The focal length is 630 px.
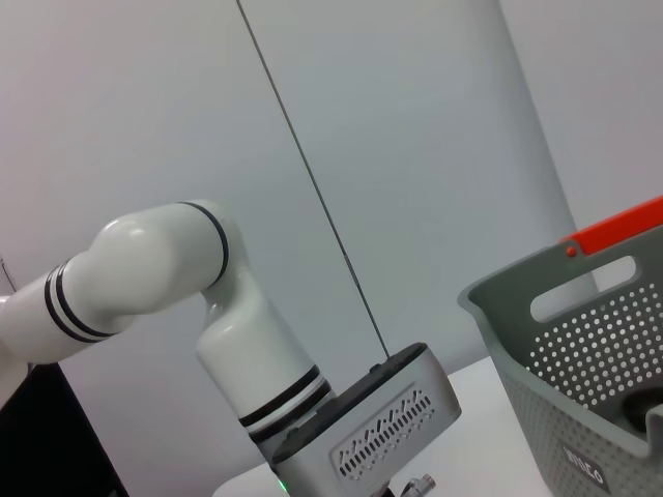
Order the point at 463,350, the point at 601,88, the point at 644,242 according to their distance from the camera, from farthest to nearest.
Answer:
1. the point at 463,350
2. the point at 601,88
3. the point at 644,242

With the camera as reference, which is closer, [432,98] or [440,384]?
[440,384]

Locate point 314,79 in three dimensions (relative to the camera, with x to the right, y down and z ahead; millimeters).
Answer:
(-29, -217, 787)

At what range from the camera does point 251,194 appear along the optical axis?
80.5 centimetres

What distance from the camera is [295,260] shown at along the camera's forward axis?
82.9 cm

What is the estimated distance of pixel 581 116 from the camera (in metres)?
0.770

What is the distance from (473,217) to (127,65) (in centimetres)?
47.8

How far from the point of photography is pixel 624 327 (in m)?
0.601

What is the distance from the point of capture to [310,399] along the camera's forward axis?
0.403 m

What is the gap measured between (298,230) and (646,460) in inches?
21.92

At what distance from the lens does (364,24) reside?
2.564ft

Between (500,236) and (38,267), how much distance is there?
0.600 m

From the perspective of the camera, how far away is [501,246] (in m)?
0.861

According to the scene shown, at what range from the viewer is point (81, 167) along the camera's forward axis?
775 mm

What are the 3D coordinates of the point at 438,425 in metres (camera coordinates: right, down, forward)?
(0.064, 0.109, 0.398)

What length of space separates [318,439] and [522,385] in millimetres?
170

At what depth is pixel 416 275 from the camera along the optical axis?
2.799 ft

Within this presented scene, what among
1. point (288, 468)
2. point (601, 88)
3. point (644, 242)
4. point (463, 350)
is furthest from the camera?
point (463, 350)

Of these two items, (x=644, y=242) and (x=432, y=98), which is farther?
(x=432, y=98)

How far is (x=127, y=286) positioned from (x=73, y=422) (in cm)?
65.3

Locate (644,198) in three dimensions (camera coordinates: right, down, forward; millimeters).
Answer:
(369, -66, 761)

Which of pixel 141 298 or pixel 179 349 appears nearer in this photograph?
pixel 141 298

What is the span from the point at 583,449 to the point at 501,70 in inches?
21.60
